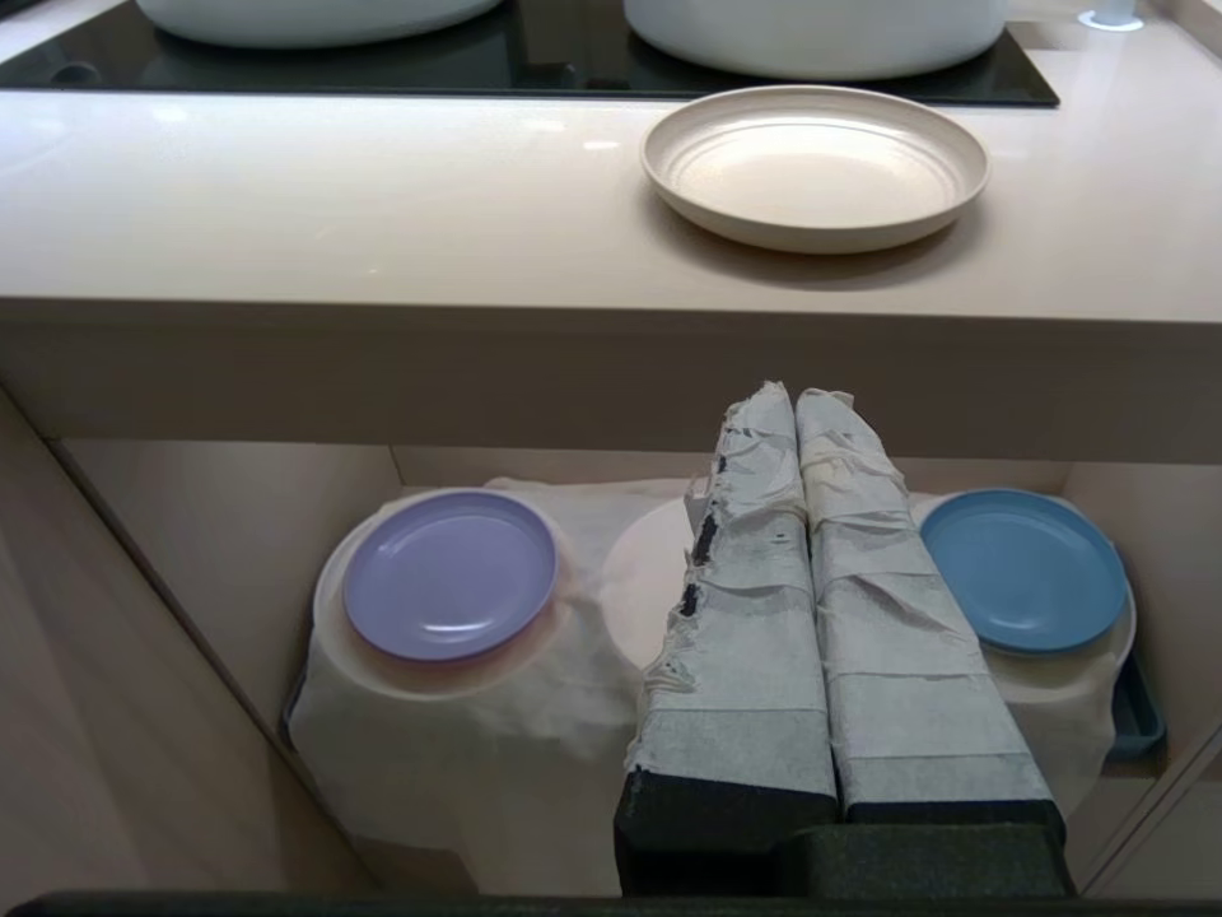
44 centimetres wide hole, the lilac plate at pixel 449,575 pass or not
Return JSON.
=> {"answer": true}
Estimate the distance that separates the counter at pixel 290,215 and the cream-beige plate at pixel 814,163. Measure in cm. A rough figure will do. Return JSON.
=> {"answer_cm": 32}
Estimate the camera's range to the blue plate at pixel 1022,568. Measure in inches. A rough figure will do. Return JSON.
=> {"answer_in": 32}
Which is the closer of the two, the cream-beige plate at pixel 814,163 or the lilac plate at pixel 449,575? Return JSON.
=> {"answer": "cream-beige plate"}
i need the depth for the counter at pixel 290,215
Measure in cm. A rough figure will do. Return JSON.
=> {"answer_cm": 47}
